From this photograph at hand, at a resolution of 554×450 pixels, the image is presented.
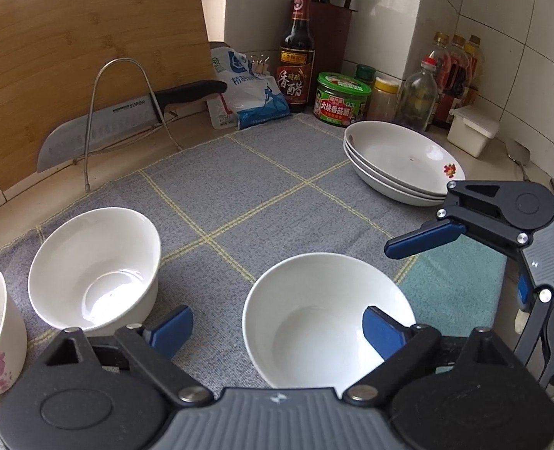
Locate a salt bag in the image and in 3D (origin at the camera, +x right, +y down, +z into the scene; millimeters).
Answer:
(243, 94), at (-55, -217, 441)

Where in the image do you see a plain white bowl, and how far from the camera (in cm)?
[320, 318], 18.8 cm

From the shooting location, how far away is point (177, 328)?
11.9cm

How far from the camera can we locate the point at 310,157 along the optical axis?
403 millimetres

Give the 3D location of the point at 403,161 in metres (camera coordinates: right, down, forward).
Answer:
(0.196, -0.101, 0.411)

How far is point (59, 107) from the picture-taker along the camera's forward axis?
0.818 ft

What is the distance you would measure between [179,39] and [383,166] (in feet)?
1.19

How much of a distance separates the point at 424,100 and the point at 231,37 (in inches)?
14.88

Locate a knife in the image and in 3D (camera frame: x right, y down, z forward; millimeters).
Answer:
(127, 125), at (-195, -133, 326)

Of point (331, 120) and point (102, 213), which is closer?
point (102, 213)

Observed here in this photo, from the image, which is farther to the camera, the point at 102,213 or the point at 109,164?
the point at 109,164

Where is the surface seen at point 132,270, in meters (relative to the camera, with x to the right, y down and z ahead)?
(-0.122, 0.037, 0.220)

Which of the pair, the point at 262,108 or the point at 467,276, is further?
the point at 262,108

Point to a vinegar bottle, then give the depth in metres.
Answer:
(297, 59), 0.458 metres

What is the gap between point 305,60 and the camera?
1.516ft

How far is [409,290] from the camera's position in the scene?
0.24 m

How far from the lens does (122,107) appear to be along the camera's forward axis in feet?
1.00

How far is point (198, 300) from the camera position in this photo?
0.717ft

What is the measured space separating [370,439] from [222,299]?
0.20 meters

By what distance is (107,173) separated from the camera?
1.108ft

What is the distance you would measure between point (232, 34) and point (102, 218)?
434 millimetres

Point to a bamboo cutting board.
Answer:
(69,59)
